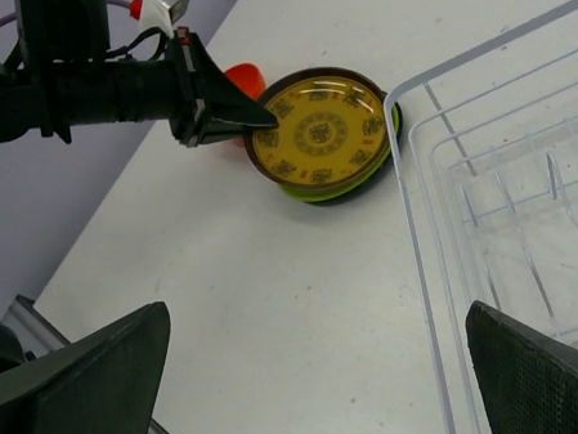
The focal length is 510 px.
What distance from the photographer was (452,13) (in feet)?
1.893

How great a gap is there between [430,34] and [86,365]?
576 millimetres

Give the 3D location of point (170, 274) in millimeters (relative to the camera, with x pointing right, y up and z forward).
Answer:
(-145, -71, 629)

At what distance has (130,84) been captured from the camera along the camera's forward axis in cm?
46.4

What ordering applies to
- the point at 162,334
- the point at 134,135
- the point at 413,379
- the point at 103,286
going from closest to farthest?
the point at 162,334 → the point at 413,379 → the point at 103,286 → the point at 134,135

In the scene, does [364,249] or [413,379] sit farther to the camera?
[364,249]

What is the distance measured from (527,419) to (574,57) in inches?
17.56

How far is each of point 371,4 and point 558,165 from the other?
0.385 metres

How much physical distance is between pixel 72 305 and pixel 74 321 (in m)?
0.031

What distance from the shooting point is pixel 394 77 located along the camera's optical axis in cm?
57.7

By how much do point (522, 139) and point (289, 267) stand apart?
252 millimetres

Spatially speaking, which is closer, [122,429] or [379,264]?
[122,429]

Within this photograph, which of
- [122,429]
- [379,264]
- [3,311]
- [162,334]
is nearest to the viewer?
[122,429]

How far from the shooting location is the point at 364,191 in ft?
1.683

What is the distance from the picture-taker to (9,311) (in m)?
0.813

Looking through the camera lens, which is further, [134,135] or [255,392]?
[134,135]

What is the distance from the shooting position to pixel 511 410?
0.110 meters

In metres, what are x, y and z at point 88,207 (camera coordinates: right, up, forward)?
(-0.336, 0.015, 0.869)

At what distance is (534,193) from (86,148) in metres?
0.700

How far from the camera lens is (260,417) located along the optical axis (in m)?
0.446

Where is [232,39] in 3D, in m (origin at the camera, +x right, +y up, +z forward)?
(-0.095, 0.299, 0.869)

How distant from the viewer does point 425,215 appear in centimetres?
45.5

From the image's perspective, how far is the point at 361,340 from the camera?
1.401 ft
